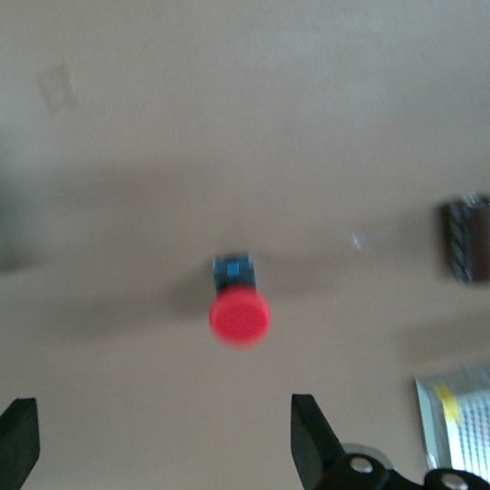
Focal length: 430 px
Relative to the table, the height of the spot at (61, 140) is 0.0 inches.
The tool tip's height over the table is 7.0 inches.
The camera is 12.4 inches above the table.
